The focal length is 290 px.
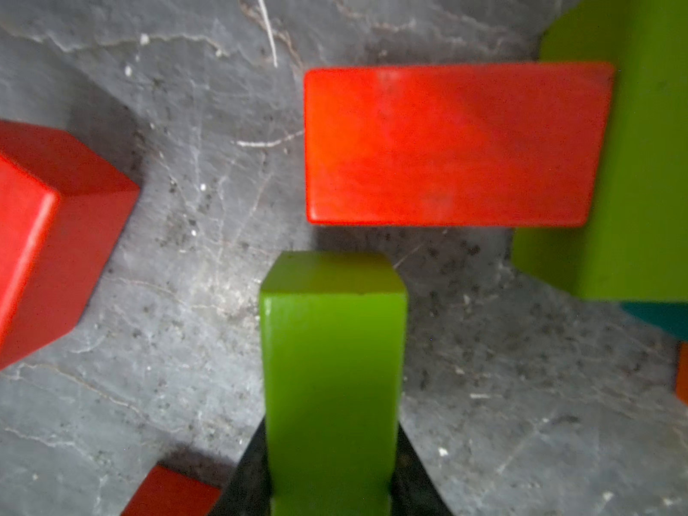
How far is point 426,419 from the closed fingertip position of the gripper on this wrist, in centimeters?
3.6

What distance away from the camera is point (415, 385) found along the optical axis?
0.106 meters

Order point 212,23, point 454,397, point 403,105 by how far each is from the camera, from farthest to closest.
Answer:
point 454,397 → point 212,23 → point 403,105

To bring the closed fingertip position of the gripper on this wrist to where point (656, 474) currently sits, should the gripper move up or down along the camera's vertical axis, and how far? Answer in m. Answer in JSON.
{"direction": "down", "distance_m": 0.024}

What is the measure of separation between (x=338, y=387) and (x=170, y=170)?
0.262 ft

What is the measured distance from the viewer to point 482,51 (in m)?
0.080

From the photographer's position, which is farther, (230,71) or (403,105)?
(230,71)

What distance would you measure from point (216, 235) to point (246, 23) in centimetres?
5.8

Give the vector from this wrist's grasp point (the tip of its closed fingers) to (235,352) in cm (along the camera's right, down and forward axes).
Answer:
(-3.8, -1.9, 1.0)

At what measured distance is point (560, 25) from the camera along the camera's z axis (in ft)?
0.233

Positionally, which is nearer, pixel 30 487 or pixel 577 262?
pixel 577 262

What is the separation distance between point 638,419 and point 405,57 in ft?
0.457

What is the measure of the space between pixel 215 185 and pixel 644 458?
177 millimetres

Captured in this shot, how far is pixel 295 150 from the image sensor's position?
0.088m

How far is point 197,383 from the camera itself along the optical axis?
0.109 m

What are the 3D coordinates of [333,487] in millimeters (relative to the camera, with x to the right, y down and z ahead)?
(-3, 54, 72)

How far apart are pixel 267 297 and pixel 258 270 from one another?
0.130 feet

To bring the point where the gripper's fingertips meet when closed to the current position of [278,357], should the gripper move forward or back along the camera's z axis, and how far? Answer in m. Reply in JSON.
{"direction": "back", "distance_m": 0.032}

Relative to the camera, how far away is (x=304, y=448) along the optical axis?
69 mm

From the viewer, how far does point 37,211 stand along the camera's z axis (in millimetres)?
66

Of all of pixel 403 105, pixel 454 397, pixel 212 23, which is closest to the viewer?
pixel 403 105

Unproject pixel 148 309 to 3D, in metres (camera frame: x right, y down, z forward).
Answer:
(-0.070, 0.018, 0.102)

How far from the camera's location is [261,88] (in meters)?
0.084

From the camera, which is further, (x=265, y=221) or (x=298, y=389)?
(x=265, y=221)

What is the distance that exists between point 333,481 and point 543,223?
7.4 centimetres

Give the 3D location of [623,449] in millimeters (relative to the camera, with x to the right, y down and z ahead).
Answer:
(102, 66, 108)

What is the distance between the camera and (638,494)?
0.113 metres
